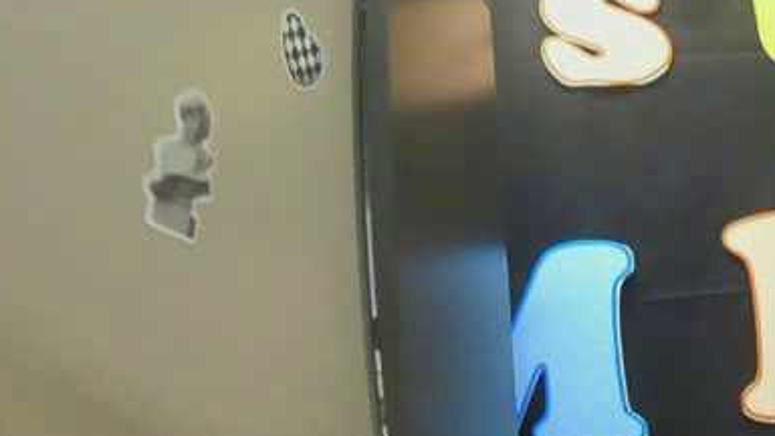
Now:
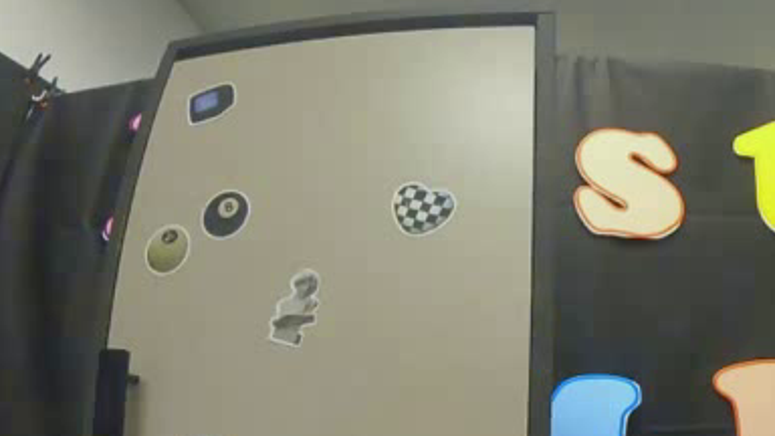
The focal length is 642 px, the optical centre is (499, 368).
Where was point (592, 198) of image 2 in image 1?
[561, 48]
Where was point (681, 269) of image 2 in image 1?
[674, 114]
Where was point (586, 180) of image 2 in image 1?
[552, 29]
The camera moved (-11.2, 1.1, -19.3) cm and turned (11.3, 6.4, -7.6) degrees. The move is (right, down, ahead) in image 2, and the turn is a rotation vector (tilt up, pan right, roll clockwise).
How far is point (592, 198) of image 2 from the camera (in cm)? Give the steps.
Same point in image 1: (561, 48)
Lens distortion: too large to triangulate
Depth by eye ~ 102.2 cm
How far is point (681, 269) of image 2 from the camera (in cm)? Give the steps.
Same point in image 1: (674, 114)
Lens distortion: too large to triangulate
Depth by eye ~ 101.6 cm
